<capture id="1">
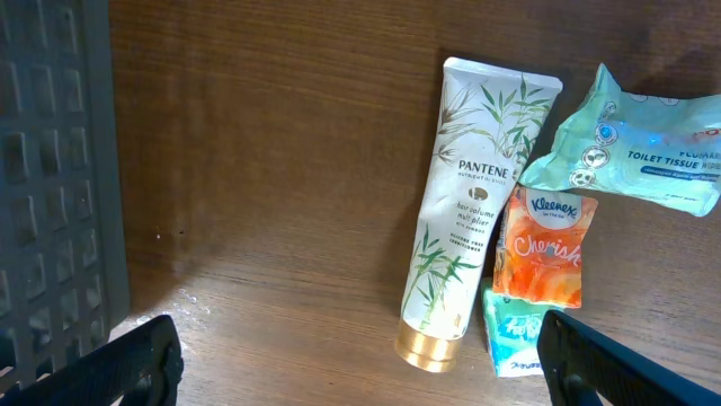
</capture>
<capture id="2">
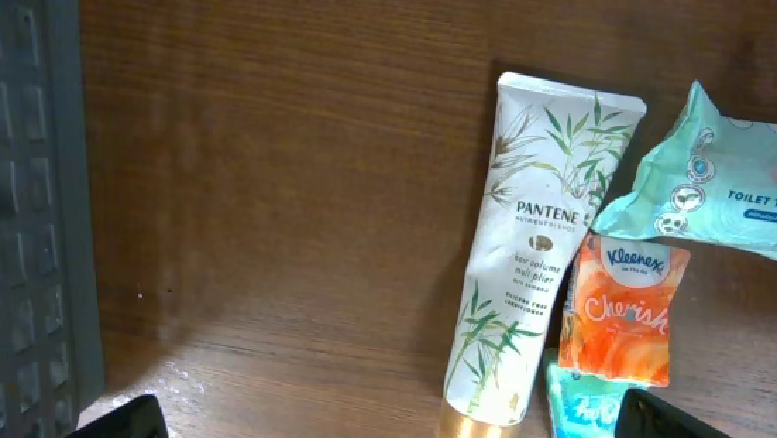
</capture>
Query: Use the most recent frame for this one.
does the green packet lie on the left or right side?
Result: Right
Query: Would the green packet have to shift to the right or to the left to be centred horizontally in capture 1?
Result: Left
